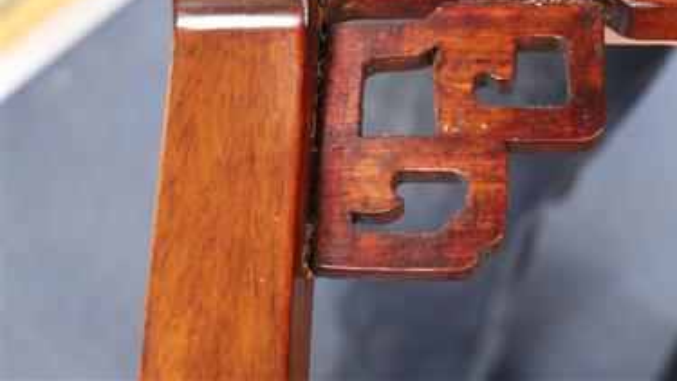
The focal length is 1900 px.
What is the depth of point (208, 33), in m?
0.516
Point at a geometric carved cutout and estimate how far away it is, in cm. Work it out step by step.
Location: (457, 130)
Endpoints: (313, 260), (580, 0)
Apparent span = sqrt((580 - 313)^2 + (260 - 0)^2) = 373 px
Physical span ≈ 10.2 cm
Distance = focal length * physical span / apparent span = 1900 * 10.2 / 373 = 52.0 cm
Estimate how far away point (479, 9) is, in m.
0.527
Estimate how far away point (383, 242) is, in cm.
51.0
